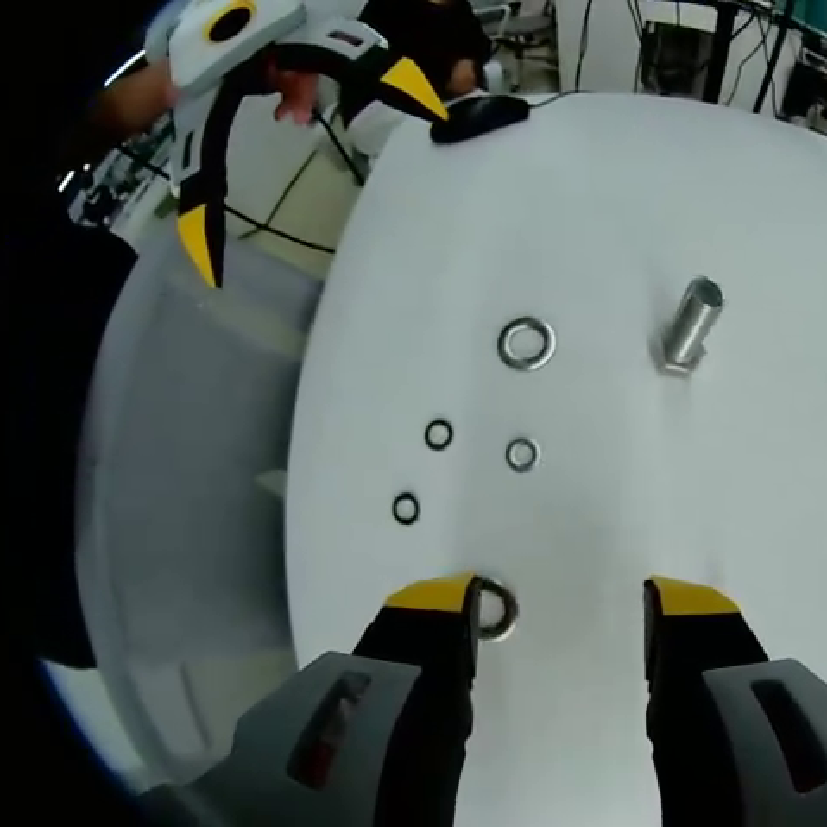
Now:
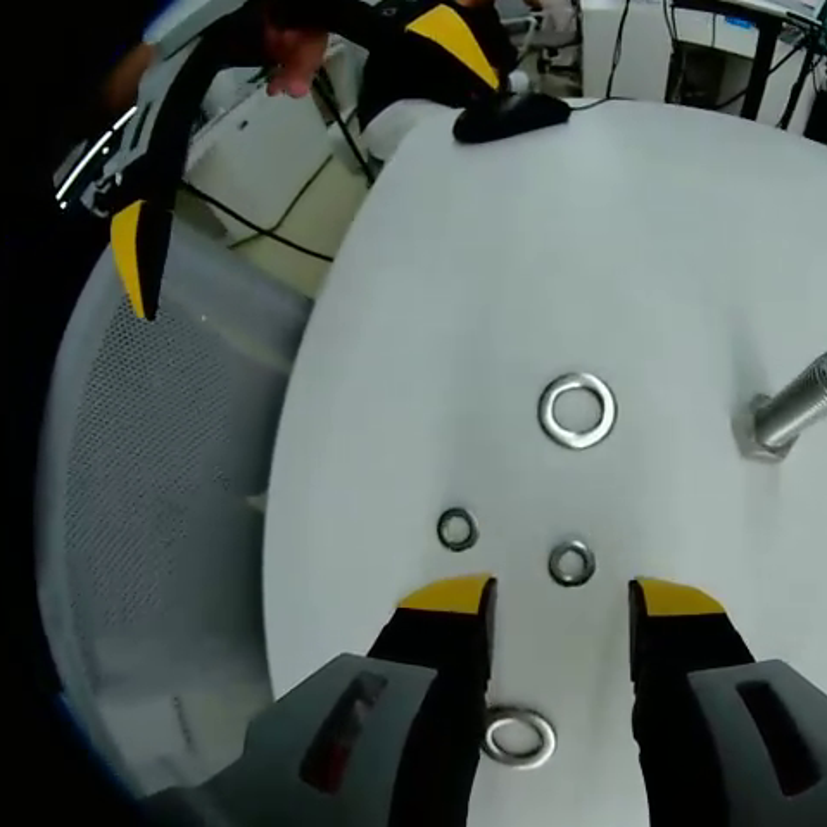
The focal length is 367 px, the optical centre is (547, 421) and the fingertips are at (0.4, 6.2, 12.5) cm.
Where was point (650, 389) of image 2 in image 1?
[587, 328]
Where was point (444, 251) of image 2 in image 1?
[426, 236]
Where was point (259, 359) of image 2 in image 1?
[270, 341]
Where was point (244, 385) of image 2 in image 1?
[256, 365]
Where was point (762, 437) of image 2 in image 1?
[671, 355]
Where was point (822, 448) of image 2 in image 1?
[735, 365]
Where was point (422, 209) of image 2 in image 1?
[407, 204]
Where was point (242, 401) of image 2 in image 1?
[255, 380]
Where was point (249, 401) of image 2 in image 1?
[261, 378]
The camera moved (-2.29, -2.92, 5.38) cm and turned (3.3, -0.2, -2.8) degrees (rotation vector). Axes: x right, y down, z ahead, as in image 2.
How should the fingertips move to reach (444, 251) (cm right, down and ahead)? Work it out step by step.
In image 1: (426, 236)
Lens distortion: too large to triangulate
Estimated depth ≈ 20.4 cm
Right of the camera ≈ -6.4 cm
Down from the camera ≈ -10.6 cm
Offset = (right, down, depth) − fingertips = (-6.4, -10.6, 20.4) − (0.4, 6.2, 12.5) = (-6.8, -16.8, 7.9) cm
Is that point where the fingertips would close? no
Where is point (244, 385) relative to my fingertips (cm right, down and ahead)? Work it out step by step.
In image 1: (256, 365)
Lens distortion: too large to triangulate
Estimated depth ≈ 16.6 cm
Right of the camera ≈ -18.5 cm
Down from the camera ≈ -2.2 cm
Offset = (right, down, depth) − fingertips = (-18.5, -2.2, 16.6) − (0.4, 6.2, 12.5) = (-18.9, -8.4, 4.1) cm
Is that point where the fingertips would close? no
